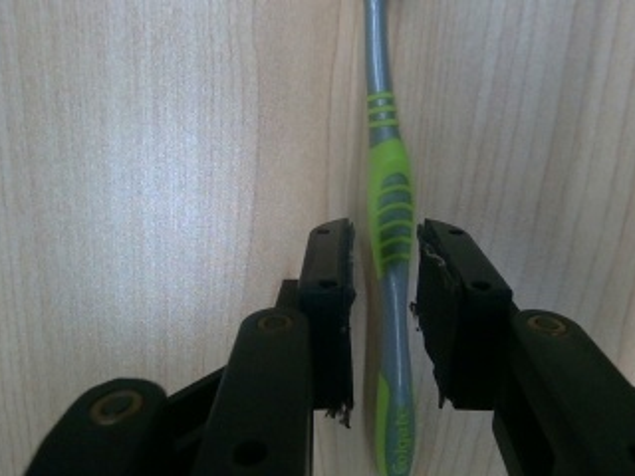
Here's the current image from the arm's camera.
How far into the scene is the spot at pixel (586,28), counting from the camera in mm? Reply in plain English. -> I'd estimate 115 millimeters.
How far is the spot at pixel (512,137) to the spot at pixel (364,254) in mm? Reply in plain English. -> Estimated: 55 millimeters.
Depth of the spot at pixel (532,195) from the viewer in mm? Reply in plain English. -> It's roughly 126 millimeters from the lens.
At what distance from the camera does the spot at pixel (387,114) appear in mm? Reply in plain English. -> That's 113 millimeters.
Depth of the spot at pixel (512,137) from the viewer in mm? Reply in plain English. -> That's 122 millimeters.
Please tell me the depth of the spot at pixel (364,254) as seen from the camera. (in mm) Reply in plain English. -> I'd estimate 130 millimeters.
Camera distance of the spot at pixel (266,229) in mm? Reply in plain English. -> About 127 millimeters from the camera.
